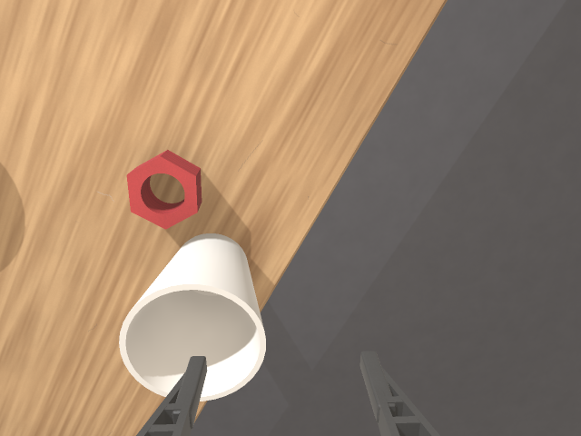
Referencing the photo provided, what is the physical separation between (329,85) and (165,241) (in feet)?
0.47

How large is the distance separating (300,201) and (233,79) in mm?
85

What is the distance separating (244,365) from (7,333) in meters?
0.19

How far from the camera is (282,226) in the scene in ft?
0.84

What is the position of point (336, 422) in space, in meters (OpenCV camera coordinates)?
(0.154, 0.687, 1.263)

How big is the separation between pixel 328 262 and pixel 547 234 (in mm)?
635

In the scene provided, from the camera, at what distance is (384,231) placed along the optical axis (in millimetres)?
1024

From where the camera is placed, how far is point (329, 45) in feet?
0.71

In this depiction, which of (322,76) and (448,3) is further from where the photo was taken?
(448,3)

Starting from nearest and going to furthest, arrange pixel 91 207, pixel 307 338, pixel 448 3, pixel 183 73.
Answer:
pixel 183 73, pixel 91 207, pixel 448 3, pixel 307 338

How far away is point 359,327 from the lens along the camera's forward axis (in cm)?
113.1

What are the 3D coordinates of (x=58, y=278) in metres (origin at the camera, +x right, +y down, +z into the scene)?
(-0.156, 0.041, 0.254)

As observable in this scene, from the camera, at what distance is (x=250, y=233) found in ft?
0.83

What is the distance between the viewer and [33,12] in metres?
0.20

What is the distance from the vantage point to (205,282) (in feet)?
0.57

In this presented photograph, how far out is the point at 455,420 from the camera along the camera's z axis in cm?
130.9

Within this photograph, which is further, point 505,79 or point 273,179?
point 505,79
